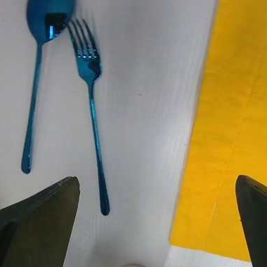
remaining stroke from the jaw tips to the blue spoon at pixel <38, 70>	14 cm.
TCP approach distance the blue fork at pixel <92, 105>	12 cm.
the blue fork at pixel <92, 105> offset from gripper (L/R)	6 cm left.
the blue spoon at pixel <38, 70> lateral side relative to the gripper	Left.
